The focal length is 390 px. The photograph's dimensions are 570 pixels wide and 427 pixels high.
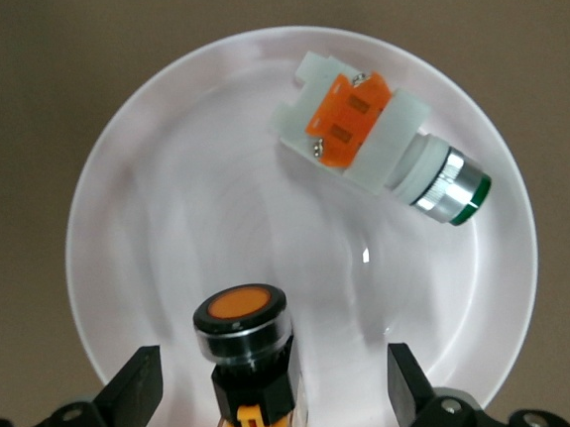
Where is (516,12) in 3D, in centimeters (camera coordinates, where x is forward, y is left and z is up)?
(15.2, -9.5, 8.3)

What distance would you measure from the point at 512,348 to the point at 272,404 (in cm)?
9.5

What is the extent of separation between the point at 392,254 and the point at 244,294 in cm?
6.4

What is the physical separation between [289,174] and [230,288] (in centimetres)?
5.3

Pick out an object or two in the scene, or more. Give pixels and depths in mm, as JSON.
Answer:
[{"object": "orange switch", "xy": [244, 354], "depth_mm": 129}]

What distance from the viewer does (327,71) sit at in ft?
0.454

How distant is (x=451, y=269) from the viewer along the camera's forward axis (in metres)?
0.160

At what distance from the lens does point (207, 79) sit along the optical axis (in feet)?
0.508

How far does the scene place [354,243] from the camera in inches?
6.45

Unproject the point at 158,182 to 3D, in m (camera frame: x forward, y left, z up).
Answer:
(0.167, 0.055, 0.013)

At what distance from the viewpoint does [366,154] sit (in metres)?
0.133

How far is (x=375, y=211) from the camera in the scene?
16.2 cm

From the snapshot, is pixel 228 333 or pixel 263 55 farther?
pixel 263 55

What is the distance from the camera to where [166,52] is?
16.5 cm

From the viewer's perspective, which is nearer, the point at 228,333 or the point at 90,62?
the point at 228,333

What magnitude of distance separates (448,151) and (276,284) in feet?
0.291

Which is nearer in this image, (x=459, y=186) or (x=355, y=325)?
(x=459, y=186)

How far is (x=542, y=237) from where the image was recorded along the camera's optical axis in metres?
0.158
